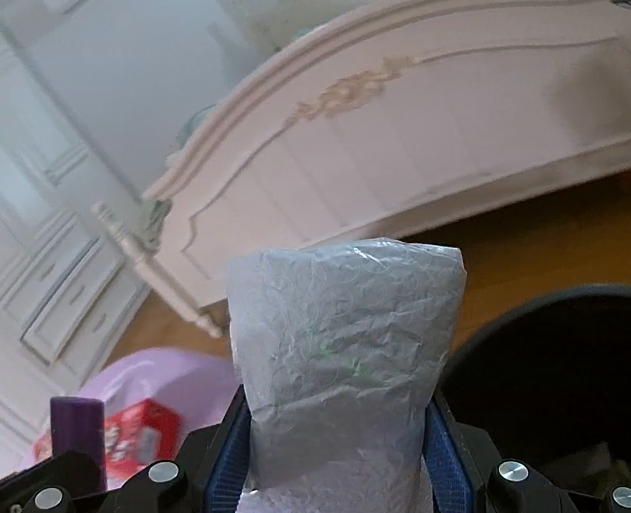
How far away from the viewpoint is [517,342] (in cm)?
31.1

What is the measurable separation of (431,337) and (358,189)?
0.934 metres

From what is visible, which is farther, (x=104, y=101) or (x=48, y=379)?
(x=104, y=101)

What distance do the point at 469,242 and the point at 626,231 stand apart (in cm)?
47.3

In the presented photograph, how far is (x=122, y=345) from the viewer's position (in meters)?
2.219

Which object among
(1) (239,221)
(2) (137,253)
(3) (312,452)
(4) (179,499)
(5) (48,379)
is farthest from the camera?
(5) (48,379)

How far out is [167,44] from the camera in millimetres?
2596

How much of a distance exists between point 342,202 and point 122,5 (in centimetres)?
270.6

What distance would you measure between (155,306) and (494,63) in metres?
2.251

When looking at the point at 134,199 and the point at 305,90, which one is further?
the point at 134,199

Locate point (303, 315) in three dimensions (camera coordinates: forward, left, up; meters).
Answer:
(0.108, 0.003, -0.016)

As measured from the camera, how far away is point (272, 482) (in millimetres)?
103

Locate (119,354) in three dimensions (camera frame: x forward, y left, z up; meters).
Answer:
(2.123, 1.178, -0.555)

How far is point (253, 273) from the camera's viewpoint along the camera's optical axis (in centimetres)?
11.4

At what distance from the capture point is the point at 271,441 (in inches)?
4.01

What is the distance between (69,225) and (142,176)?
726mm

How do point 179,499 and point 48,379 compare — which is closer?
point 179,499

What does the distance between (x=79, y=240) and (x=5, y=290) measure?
62.0 centimetres

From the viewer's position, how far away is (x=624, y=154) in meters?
0.726

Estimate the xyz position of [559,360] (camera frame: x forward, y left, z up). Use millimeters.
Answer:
(314, -228, -92)

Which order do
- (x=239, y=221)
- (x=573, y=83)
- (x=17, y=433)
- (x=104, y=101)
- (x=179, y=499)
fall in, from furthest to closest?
(x=104, y=101) → (x=17, y=433) → (x=239, y=221) → (x=573, y=83) → (x=179, y=499)

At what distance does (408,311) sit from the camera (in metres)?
0.104

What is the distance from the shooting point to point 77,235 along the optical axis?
7.433 ft
